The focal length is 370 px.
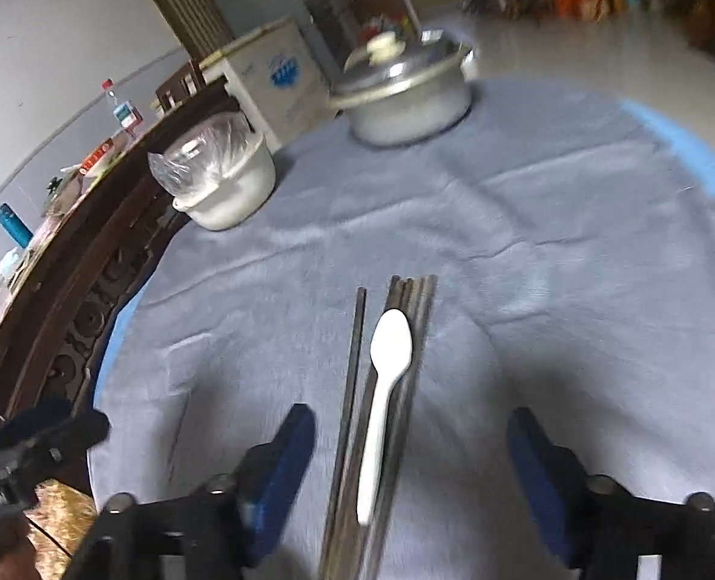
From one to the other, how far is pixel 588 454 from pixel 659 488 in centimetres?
5.0

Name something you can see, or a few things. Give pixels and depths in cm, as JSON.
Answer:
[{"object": "white spoon", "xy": [383, 401], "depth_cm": 24.6}]

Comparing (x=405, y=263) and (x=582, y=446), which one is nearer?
(x=582, y=446)

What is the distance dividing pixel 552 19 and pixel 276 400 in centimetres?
422.9

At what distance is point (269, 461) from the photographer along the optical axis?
9.1 cm

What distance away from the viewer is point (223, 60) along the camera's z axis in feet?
4.631

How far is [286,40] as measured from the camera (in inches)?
77.74

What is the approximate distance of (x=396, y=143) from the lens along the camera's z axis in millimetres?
476

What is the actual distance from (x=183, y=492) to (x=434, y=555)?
239 mm

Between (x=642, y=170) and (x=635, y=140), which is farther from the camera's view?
(x=635, y=140)

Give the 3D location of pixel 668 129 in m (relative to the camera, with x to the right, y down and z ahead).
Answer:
(0.349, -0.199, 0.288)

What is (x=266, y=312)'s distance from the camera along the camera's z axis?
1.247 ft

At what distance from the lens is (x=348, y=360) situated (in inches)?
11.45

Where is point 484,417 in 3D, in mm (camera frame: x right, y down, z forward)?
(77, 79, 211)

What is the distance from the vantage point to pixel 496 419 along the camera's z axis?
20.6 cm

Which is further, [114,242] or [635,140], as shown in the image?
[114,242]

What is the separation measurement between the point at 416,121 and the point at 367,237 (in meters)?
0.187

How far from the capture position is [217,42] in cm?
222.8
